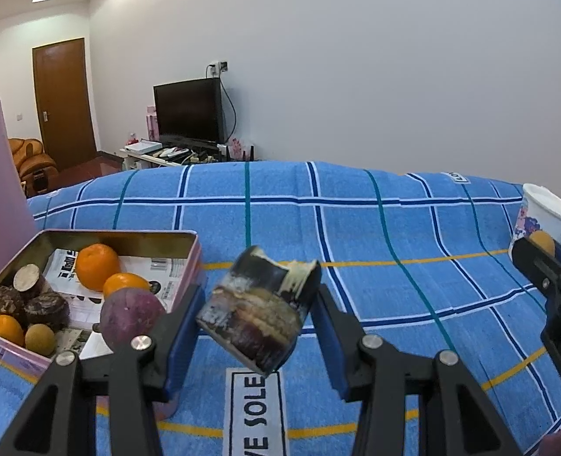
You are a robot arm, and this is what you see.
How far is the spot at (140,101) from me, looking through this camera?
Around 87.6 in.
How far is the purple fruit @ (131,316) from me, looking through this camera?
Around 5.4 in.
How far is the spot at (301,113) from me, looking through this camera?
Around 54.1 in.
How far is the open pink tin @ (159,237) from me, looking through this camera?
Around 8.9 in.
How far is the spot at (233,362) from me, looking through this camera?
Around 6.5 in.
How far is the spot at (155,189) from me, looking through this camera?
Around 11.7 in.
